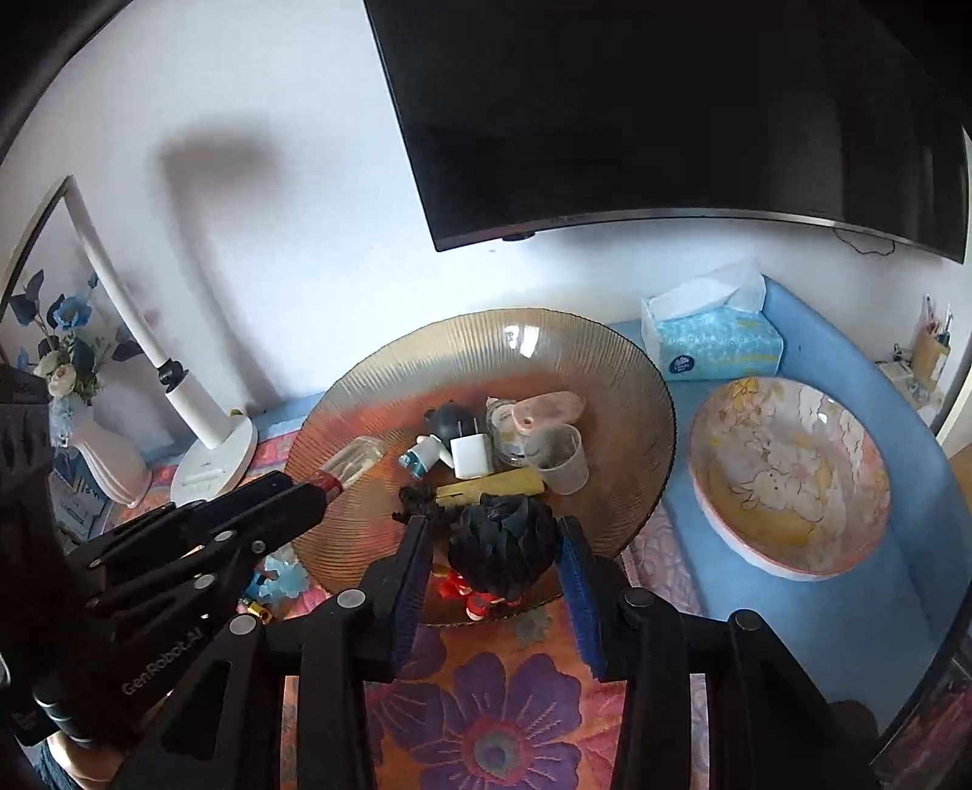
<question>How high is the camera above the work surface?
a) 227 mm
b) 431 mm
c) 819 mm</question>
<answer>a)</answer>
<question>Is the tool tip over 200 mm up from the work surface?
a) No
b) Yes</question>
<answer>a)</answer>
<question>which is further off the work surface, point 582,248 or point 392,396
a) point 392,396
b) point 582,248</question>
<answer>b)</answer>
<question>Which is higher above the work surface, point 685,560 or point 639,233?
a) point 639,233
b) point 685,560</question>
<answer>a)</answer>
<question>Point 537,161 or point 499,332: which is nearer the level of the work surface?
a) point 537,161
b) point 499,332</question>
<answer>b)</answer>
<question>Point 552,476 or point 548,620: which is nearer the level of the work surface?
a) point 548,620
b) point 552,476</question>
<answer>a)</answer>
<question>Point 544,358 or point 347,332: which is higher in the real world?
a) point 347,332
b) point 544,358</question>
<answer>a)</answer>
